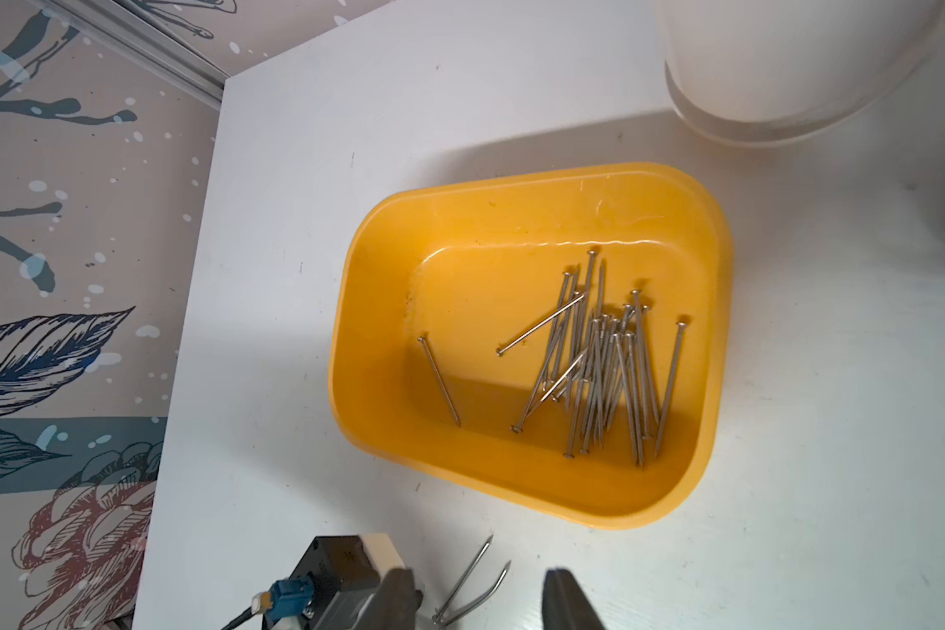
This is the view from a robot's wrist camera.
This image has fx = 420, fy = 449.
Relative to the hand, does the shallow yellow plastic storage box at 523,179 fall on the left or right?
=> My answer: right.
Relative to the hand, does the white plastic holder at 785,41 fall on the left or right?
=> My answer: right.
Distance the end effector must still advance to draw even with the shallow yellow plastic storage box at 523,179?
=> About 18.7 centimetres, forward only.
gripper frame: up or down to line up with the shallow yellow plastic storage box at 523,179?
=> Shift up.
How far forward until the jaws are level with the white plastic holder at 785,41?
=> I'd say 12.4 centimetres.
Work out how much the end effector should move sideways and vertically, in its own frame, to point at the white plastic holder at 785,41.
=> Go 11.2 centimetres right and 11.3 centimetres up.
